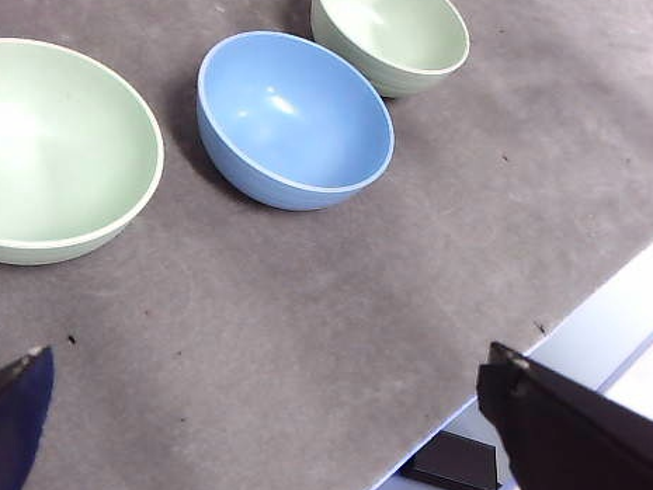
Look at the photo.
### Must the end effector translate rightward to align with the blue bowl at x=295, y=125?
Options: No | Yes
Yes

### Work out how far left or right the pale green bowl at x=21, y=149 is from the claw.
Options: 14.9 centimetres to the left | 14.9 centimetres to the right
14.9 centimetres to the left

### How far forward must the end effector still travel before its fingertips draw level with the pale green bowl at x=21, y=149?
Options: 7.3 centimetres | 3.9 centimetres | 26.3 centimetres | 13.9 centimetres
26.3 centimetres

